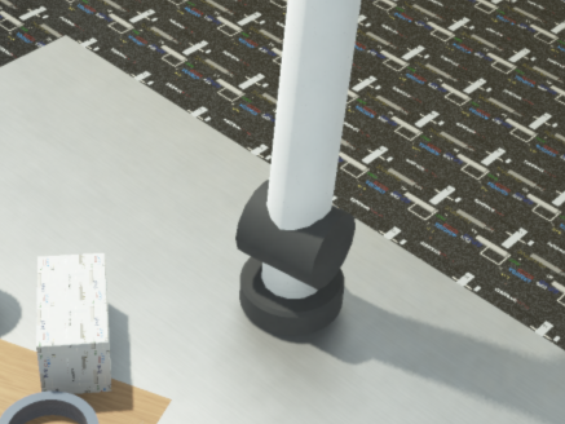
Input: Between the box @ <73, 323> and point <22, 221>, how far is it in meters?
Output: That's roughly 0.25 meters.
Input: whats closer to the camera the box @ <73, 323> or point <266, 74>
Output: the box @ <73, 323>
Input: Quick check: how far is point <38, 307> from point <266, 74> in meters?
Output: roughly 1.73 meters
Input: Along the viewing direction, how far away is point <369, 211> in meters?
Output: Maybe 2.56 meters.
